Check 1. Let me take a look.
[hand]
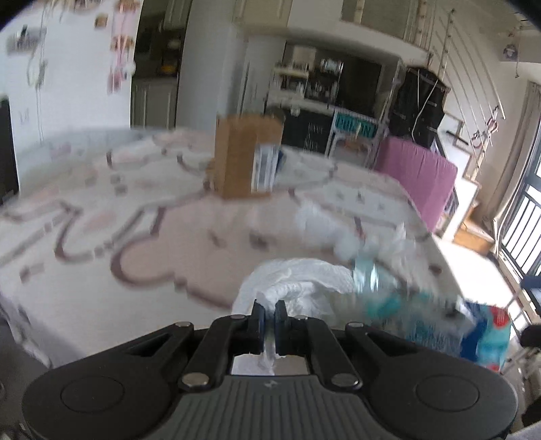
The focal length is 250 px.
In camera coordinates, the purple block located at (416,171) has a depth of 5.7 ft.
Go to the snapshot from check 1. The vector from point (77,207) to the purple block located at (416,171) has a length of 6.9 ft.
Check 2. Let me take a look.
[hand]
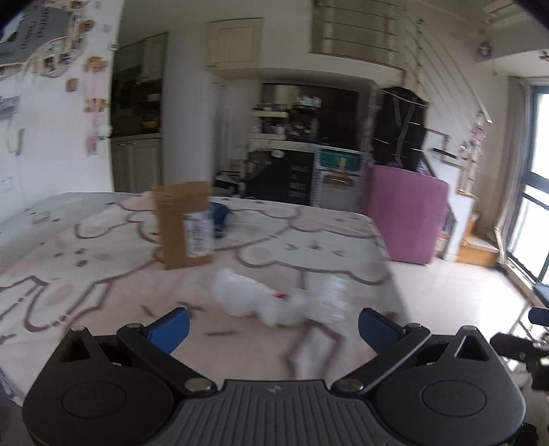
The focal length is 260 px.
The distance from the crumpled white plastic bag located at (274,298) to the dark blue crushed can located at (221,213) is 0.9 ft.
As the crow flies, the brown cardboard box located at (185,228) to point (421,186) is 6.4 ft.
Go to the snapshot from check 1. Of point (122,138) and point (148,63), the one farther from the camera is point (148,63).
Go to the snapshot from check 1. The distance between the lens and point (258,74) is 6.8 ft.
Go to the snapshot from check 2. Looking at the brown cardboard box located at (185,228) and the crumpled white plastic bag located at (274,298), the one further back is the brown cardboard box.
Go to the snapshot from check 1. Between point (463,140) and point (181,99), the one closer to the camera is point (463,140).
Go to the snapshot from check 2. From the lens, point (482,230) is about 7.5 ft away.
